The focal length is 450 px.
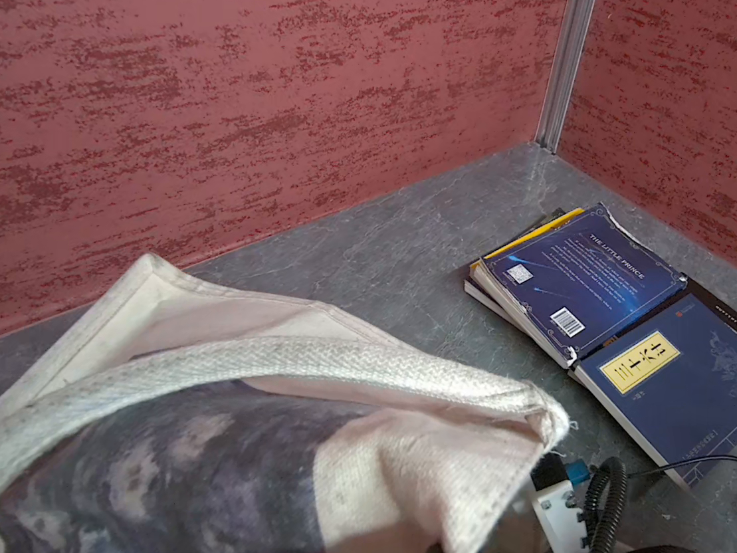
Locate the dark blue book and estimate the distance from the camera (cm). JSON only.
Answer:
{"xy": [587, 280], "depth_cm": 46.6}

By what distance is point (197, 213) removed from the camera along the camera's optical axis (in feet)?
1.904

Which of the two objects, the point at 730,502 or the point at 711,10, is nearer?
the point at 730,502

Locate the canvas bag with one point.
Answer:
(207, 468)

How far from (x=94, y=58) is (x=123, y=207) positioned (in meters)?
0.137

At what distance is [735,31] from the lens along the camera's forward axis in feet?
1.788

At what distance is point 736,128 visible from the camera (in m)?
0.575

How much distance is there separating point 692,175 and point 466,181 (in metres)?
0.364

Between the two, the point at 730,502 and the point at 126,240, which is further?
the point at 126,240

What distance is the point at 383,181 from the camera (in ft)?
2.297

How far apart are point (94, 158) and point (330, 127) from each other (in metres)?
0.250

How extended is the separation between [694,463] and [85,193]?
61.4 centimetres

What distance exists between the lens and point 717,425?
0.346m

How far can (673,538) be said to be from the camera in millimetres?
324

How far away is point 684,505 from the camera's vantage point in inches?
13.46

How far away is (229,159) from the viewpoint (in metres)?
0.563

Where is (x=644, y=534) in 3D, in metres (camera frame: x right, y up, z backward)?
(0.233, -0.205, -0.329)

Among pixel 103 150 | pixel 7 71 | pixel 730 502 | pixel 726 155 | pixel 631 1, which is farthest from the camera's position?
pixel 631 1

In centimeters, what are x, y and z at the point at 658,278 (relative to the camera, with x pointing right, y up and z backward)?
(33.5, -0.2, -46.6)
